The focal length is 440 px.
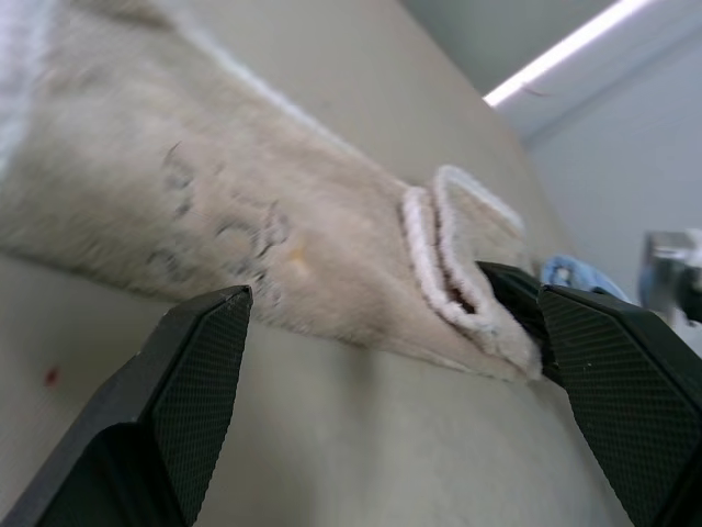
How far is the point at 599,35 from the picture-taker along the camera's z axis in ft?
2.956

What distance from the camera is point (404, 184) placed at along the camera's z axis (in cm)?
27.4

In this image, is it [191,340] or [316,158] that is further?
[316,158]

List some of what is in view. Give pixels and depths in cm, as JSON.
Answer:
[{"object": "towel", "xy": [252, 240], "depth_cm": 14.0}]

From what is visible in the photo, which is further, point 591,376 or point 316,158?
point 316,158

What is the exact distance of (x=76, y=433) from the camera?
5.6 centimetres

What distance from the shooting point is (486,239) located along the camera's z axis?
1.063ft

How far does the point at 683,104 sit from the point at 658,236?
79.3cm

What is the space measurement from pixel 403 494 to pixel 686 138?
0.967m

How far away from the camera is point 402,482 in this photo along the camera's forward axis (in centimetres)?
17.5

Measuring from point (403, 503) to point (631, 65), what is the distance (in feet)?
3.447

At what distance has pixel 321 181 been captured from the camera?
0.208 meters

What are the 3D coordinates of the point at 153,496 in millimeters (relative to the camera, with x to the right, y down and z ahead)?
(-29, 34, 62)

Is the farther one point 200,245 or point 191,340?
point 200,245

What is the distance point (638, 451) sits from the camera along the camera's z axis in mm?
68

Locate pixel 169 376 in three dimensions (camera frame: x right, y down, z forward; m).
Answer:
(-0.027, 0.017, 0.063)

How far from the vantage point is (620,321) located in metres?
0.076

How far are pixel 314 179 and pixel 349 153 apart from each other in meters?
0.044
